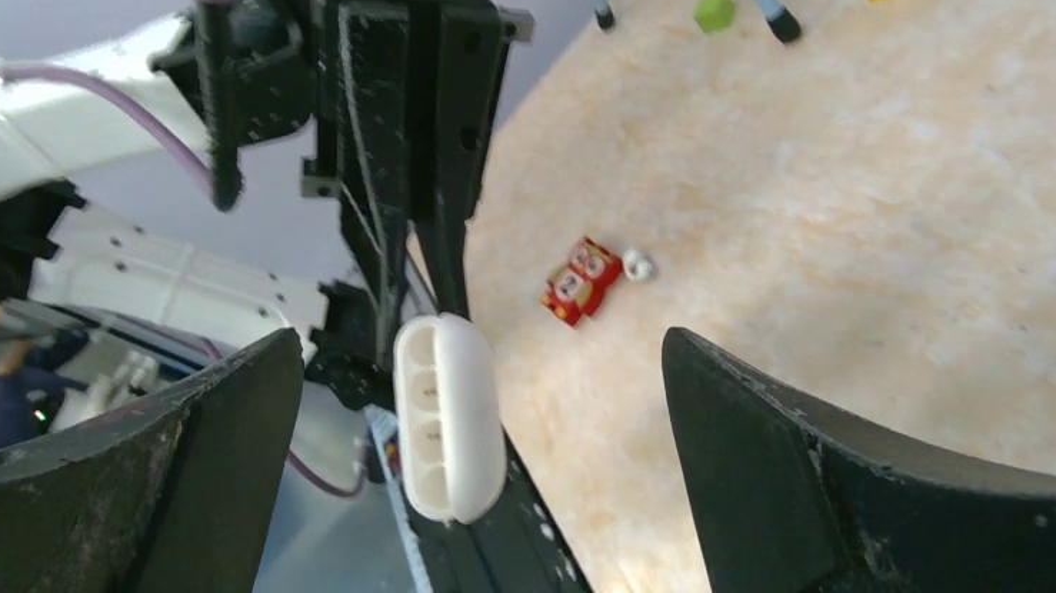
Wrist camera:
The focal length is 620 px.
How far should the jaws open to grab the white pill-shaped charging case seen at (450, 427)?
3 cm

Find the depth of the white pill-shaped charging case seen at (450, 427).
19 cm

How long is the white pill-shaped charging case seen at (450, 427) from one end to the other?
7 cm

